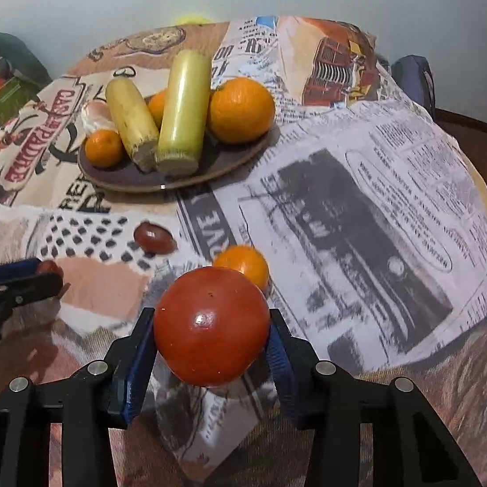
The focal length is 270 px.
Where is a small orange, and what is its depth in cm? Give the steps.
Location: (244, 259)
Edge pixels: (222, 251), (269, 275)
Size in the image = √((269 - 222)² + (275 - 251)²) = 53 px
Physical size ≈ 3.0 cm
Distance from the camera = focal length · physical size / size in the image = 270 · 3.0 / 53 = 15.3 cm
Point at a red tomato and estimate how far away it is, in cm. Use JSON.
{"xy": [213, 319], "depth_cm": 9.5}
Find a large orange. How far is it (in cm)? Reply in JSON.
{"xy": [242, 107], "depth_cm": 19.9}
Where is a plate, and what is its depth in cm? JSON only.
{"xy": [215, 156], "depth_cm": 23.4}
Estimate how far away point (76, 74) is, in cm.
43.3
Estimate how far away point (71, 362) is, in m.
0.14
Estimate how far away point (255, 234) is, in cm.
18.5
